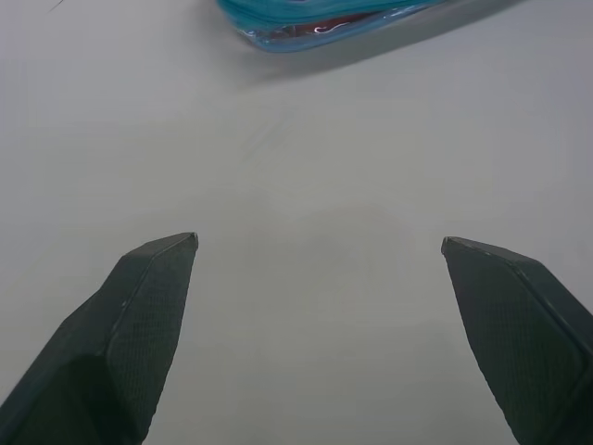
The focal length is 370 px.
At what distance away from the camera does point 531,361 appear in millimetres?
65

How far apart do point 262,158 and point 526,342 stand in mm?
141

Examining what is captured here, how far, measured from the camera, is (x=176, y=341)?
0.09m

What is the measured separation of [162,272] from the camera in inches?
2.97

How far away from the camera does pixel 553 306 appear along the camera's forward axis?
2.44 inches

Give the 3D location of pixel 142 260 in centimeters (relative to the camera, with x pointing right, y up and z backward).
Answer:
(-3.0, -0.7, -7.1)

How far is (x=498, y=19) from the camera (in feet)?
0.60

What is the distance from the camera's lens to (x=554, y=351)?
0.06 m

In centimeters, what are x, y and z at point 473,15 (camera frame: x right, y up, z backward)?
(9.2, 10.9, -18.9)

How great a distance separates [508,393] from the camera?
0.233 ft

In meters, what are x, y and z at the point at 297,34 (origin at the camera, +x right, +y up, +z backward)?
(0.001, 0.102, -0.195)

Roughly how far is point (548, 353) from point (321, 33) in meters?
0.18

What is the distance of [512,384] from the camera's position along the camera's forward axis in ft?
0.23

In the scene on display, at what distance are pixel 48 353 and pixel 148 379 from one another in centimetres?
1.8

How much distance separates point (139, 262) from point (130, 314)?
1.2 centimetres

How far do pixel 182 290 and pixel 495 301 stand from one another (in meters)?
0.07

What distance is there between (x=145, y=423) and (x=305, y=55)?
0.20 m

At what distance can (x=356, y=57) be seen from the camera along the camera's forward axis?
0.20m
